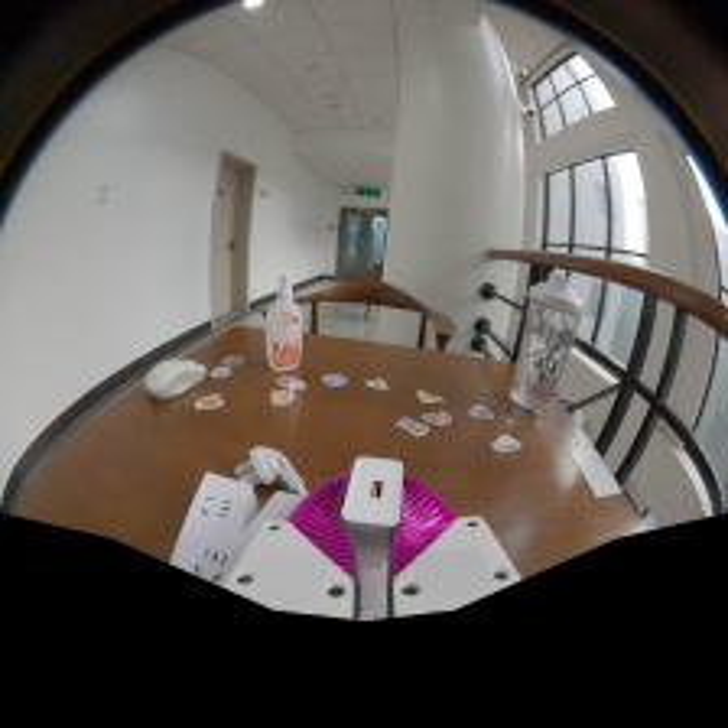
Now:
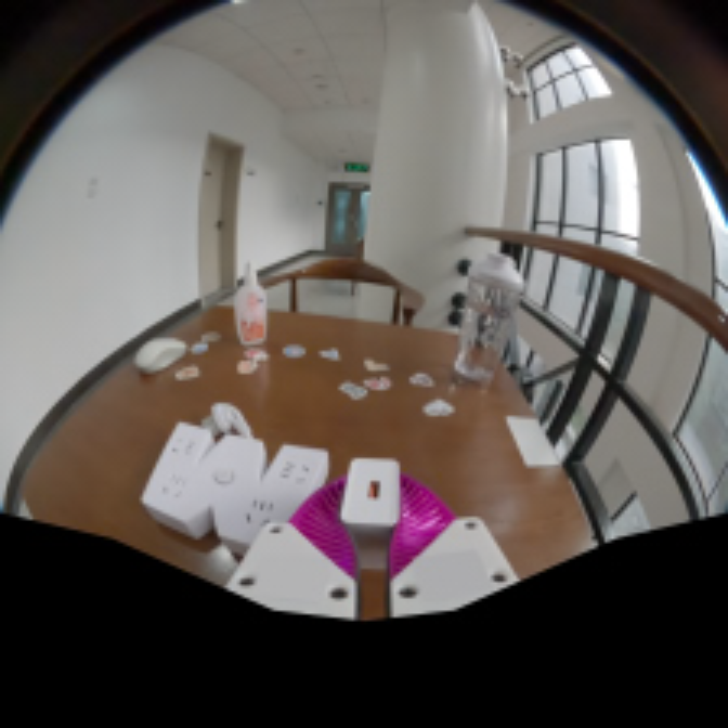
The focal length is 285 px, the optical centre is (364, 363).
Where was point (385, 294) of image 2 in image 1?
[410, 319]
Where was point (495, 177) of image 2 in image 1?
[515, 198]
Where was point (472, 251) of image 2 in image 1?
[495, 274]
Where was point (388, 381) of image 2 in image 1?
[448, 415]
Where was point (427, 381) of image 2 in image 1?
[486, 414]
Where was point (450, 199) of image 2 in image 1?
[472, 221]
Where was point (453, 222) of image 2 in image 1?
[475, 245]
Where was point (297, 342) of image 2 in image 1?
[337, 370]
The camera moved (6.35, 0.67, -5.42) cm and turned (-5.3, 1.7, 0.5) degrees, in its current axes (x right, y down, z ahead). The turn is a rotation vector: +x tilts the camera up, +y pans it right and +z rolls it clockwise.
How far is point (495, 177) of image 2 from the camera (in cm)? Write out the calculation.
Match in image 1: (515, 198)
Lens distortion: too large to triangulate
Estimated depth ≈ 120.8 cm
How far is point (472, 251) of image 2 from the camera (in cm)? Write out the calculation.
Match in image 1: (495, 274)
Lens distortion: too large to triangulate
Estimated depth ≈ 132.5 cm
